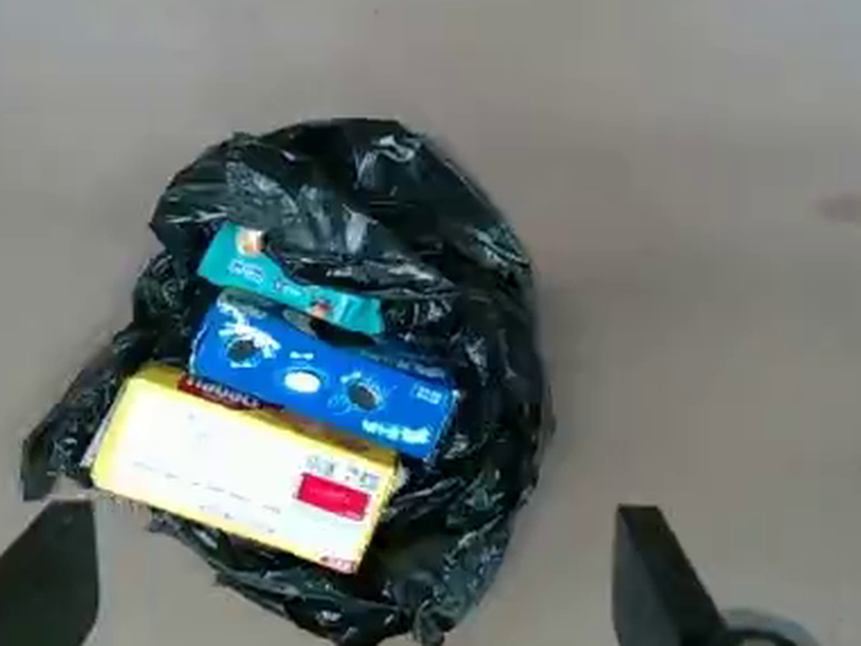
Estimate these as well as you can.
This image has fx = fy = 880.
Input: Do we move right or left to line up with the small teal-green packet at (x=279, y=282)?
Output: left
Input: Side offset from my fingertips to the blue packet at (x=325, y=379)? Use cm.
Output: 5.4 centimetres to the left
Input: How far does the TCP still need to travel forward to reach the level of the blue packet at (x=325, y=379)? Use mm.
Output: 424 millimetres
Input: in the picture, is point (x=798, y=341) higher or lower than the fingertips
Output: higher
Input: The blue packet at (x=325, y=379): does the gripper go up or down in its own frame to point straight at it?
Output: down
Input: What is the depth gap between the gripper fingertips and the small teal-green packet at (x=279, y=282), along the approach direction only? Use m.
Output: 0.403 metres
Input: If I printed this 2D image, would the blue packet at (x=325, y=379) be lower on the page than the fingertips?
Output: no
